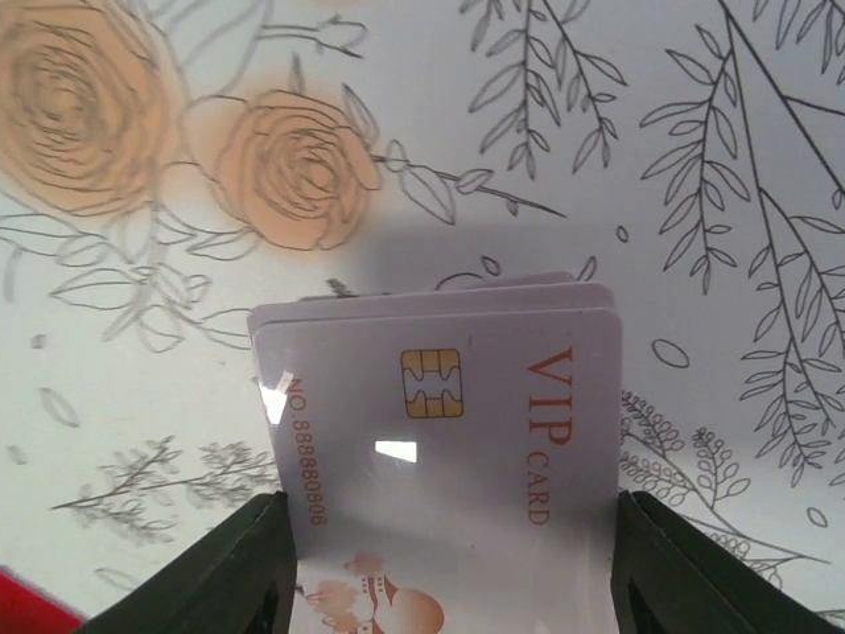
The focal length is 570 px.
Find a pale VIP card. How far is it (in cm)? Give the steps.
Position in the image: (440, 396)
Endpoints: (281, 476), (616, 470)
Apparent span = sqrt((616 - 281)^2 + (476 - 470)^2) = 335 px
Actual span ≈ 5.6 cm
Distance from the camera = focal length * actual span / apparent span = 570 * 5.6 / 335 = 9.5 cm
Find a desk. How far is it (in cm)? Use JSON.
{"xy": [810, 159], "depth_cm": 8.8}
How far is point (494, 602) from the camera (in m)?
0.10
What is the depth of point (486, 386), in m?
0.09
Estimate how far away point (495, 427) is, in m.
0.09
